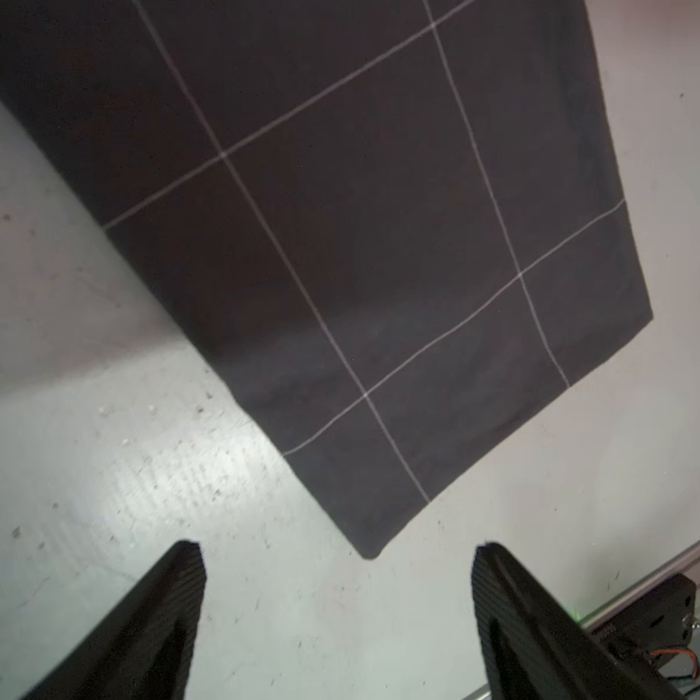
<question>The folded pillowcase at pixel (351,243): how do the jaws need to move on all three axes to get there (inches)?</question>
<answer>0 in right; 2 in up; 4 in forward</answer>
